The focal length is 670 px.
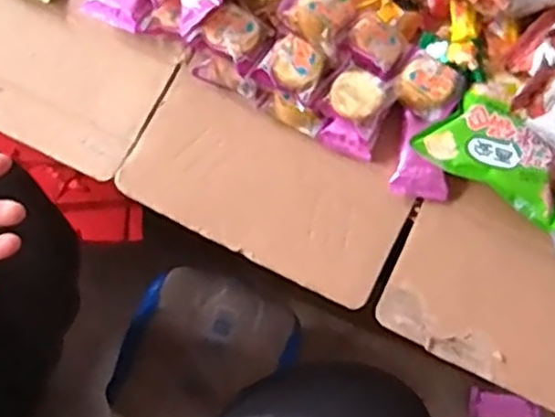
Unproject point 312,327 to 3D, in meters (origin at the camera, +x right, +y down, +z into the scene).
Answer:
(0.051, 0.171, 0.943)

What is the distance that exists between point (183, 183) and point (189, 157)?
0.84 inches

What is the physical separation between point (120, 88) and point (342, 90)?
0.598 ft

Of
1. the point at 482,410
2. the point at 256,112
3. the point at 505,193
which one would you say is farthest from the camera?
the point at 482,410

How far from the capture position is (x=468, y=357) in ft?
1.617

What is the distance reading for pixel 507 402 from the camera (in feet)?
2.990

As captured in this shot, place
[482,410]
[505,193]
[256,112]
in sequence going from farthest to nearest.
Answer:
[482,410] → [256,112] → [505,193]

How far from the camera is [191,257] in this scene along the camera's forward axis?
0.937 m

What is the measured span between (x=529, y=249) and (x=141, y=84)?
33.8 centimetres

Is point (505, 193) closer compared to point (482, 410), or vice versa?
point (505, 193)

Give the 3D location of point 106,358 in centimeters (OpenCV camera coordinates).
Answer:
(-23.1, 20.3, 90.5)

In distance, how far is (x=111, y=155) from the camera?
0.553 meters

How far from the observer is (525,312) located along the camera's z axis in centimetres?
50.1

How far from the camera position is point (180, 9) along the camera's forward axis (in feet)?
1.778

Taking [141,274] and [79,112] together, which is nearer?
[79,112]

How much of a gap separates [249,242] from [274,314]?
0.990 ft

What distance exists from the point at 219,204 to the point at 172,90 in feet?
0.336

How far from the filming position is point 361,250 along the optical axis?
0.522m

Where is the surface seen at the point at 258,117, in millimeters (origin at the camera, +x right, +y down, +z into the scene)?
(-14, -73, 549)

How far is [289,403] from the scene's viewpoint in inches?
18.77

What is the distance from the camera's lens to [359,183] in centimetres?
53.3

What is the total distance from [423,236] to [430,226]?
10 millimetres
